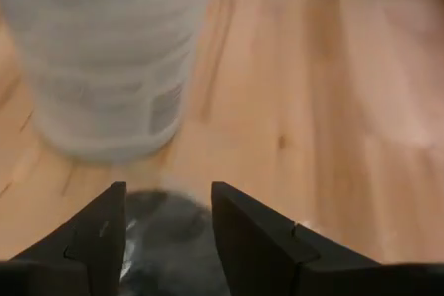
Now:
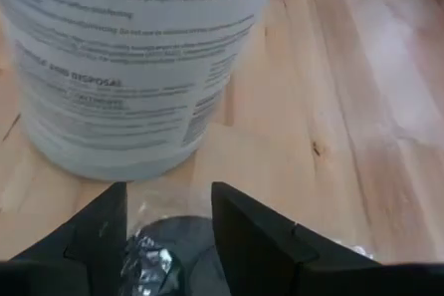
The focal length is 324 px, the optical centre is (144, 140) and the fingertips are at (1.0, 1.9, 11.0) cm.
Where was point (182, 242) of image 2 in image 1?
[156, 215]
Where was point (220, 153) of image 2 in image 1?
[194, 144]
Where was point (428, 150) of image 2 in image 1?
[395, 147]
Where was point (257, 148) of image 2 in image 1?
[227, 140]
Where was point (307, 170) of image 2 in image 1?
[270, 159]
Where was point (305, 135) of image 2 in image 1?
[273, 130]
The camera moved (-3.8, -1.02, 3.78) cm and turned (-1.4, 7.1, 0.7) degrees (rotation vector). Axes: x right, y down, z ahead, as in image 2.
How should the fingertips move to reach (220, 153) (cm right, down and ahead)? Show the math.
Match in image 1: (194, 144)
Lens distortion: small
Corrected for the turn = (194, 144) rotated by (1.4, -7.1, -0.7) degrees = (153, 136)
Shift in x = 153 - 220 = -67 px
Pixels from centre = 153 - 144 = 9 px
Depth = (focal length * move right - pixels from centre * move ahead) / shift = (324 * (-3.8) - 9 * 3.78) / (-67) = (-1231.2 - 34.02) / (-67) = -1265.22 / (-67) = 18.9 cm
Right of the camera = (x - centre x) * depth / focal length = (220 - 144) * 18.9 / 324 = 4.4 cm
Down from the camera = (y - centre y) * depth / focal length = (153 - 140) * 18.9 / 324 = 0.8 cm
From the fingertips = (right, down, depth) - fingertips = (4.4, 0.8, 18.9) - (1.0, 1.9, 11.0) = (3.4, -1.1, 7.9) cm
Is that point where the fingertips would close? no
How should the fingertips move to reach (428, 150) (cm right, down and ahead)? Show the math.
Match in image 1: (395, 147)
Lens distortion: small
Corrected for the turn = (395, 147) rotated by (1.4, -7.1, -0.7) degrees = (336, 136)
Shift in x = 336 - 428 = -92 px
Pixels from centre = 336 - 144 = 192 px
Depth = (focal length * move right - pixels from centre * move ahead) / shift = (324 * (-3.8) - 192 * 3.78) / (-92) = (-1231.2 - 725.76) / (-92) = -1956.96 / (-92) = 21.3 cm
Right of the camera ~ 19.0 cm
Down from the camera ~ 0.7 cm
From the fingertips = (right, down, depth) - fingertips = (19.0, 0.7, 21.3) - (1.0, 1.9, 11.0) = (18.0, -1.2, 10.3) cm
Is that point where the fingertips would close? no
